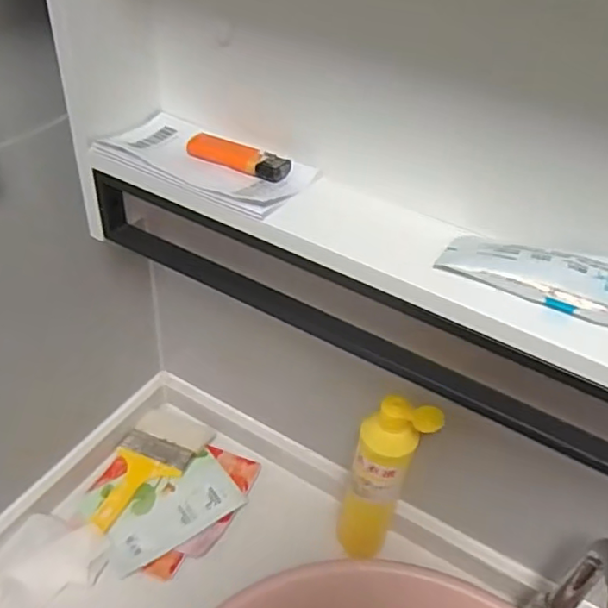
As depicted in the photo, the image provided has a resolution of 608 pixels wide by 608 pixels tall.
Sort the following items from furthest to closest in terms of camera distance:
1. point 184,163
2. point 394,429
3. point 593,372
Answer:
1. point 394,429
2. point 184,163
3. point 593,372

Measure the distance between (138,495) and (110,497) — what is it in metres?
0.030

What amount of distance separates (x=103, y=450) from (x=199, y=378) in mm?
157

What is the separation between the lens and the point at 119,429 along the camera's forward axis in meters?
0.742

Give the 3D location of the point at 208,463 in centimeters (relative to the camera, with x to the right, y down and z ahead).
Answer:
(-11.5, 19.2, 72.7)

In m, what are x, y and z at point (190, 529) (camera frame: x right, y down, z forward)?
(-0.125, 0.249, 0.665)

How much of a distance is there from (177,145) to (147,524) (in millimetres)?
415

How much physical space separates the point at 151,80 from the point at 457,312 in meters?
0.321

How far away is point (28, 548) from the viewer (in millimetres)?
635

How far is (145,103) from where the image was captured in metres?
0.518

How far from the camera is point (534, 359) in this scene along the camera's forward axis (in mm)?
371

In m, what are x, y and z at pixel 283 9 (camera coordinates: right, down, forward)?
(-0.016, -0.233, 0.488)

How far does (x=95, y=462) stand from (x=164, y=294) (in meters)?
0.223

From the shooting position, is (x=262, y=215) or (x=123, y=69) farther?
(x=123, y=69)

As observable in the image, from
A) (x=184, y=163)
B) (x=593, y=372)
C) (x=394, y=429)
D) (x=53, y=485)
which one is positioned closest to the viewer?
(x=593, y=372)

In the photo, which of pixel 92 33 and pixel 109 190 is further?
pixel 109 190

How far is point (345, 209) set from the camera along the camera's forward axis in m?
0.471

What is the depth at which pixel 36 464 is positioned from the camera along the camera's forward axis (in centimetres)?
68.2

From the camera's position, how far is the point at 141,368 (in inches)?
29.67

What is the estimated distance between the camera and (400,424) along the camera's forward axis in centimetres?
52.8

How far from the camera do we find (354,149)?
556 millimetres

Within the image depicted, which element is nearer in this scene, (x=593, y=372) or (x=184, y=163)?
(x=593, y=372)

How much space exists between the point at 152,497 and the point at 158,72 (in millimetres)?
451
